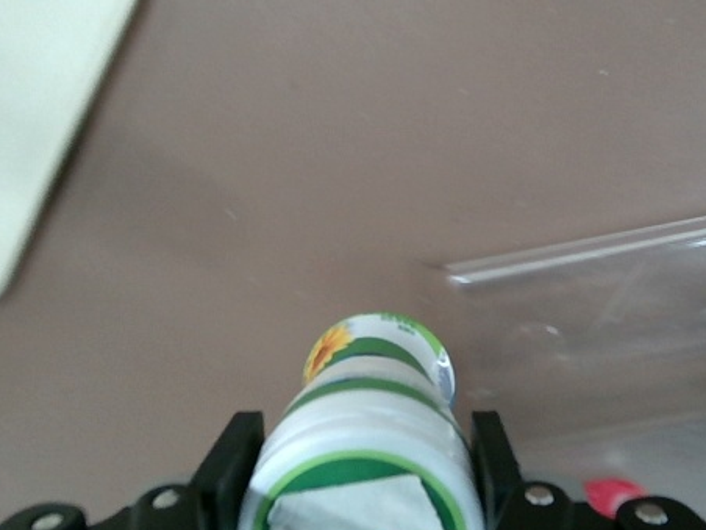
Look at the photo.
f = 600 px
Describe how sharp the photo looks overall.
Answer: slightly soft and grainy
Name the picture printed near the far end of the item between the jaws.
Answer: a yellow-orange flower
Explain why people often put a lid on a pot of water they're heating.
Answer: The lid traps heat and steam, so the water boils sooner.
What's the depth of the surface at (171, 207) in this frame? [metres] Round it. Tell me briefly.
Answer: Depth: 0.40 m.
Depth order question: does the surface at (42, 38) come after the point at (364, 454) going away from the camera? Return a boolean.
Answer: true
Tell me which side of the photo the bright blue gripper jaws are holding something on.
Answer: The gripper jaws are black, not bright blue, and they're at the bottom of the photo.
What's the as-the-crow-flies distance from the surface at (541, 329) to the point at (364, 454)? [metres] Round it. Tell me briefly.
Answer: Somewhere around 0.30 m.
